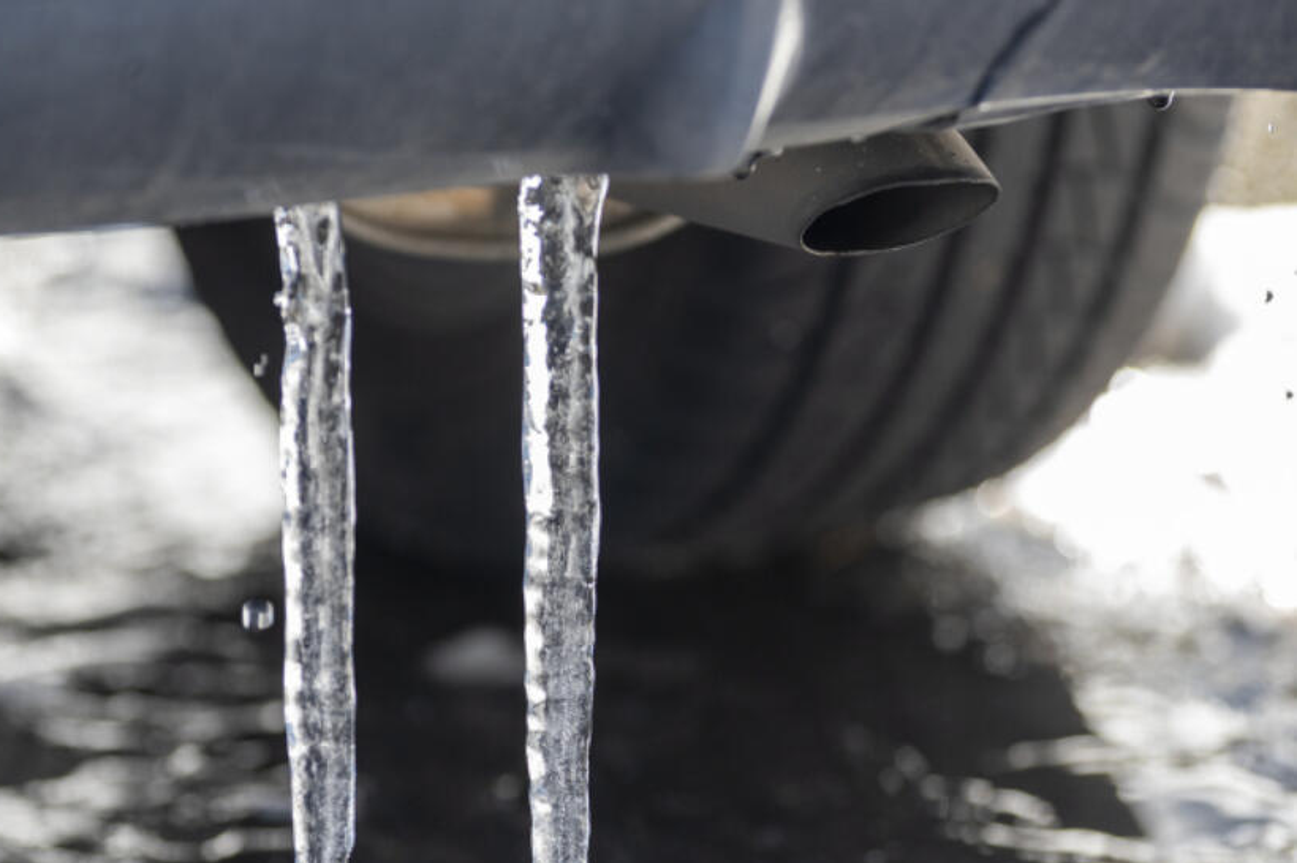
Q1. How far is the tire from where the picture was taken?
A1. Around 153 cm.

Q2. How far is the icicle located at (565,626) from where the picture was taken?
A2. 108 cm from the camera.

